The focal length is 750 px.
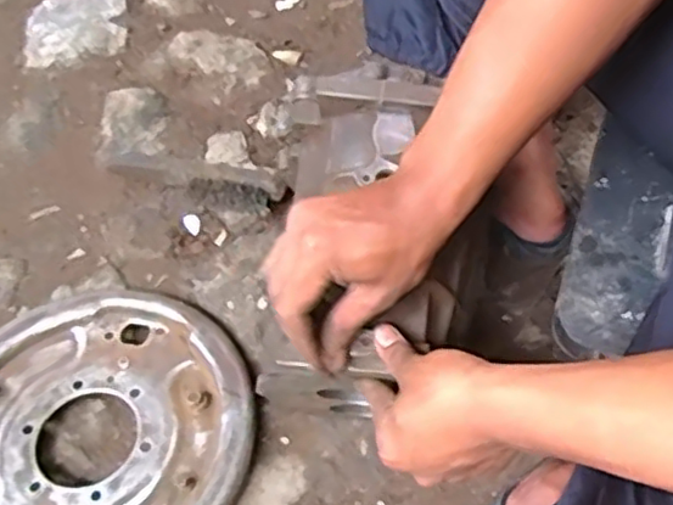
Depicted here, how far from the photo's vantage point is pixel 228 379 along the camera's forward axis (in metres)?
0.765

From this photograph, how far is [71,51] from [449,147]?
0.752m

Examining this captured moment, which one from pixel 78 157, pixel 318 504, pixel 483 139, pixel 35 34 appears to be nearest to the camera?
pixel 483 139

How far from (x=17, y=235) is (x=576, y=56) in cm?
71.6

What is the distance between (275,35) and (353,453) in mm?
571

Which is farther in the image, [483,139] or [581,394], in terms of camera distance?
[483,139]

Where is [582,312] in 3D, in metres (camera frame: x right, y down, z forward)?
(0.180, 0.044, 0.524)

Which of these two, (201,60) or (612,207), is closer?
(612,207)

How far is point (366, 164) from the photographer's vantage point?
56.9 centimetres

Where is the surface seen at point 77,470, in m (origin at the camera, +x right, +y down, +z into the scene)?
(-0.238, 0.208, 0.773)

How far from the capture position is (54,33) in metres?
1.080

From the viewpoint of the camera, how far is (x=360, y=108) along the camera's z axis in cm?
59.0

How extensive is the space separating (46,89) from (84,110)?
0.203 ft

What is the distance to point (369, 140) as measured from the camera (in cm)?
57.9

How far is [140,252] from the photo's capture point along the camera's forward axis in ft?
2.926

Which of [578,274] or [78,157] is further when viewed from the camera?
[78,157]

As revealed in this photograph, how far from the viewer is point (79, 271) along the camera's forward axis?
89.3cm

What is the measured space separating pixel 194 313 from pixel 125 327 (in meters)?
0.073

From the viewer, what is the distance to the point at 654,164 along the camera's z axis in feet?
1.862

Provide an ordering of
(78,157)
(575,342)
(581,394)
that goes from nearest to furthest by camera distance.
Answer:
(581,394), (575,342), (78,157)

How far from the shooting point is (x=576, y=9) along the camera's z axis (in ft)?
1.307

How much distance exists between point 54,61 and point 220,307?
0.453 meters

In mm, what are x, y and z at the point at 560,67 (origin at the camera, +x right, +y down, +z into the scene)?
(129, -106, 417)
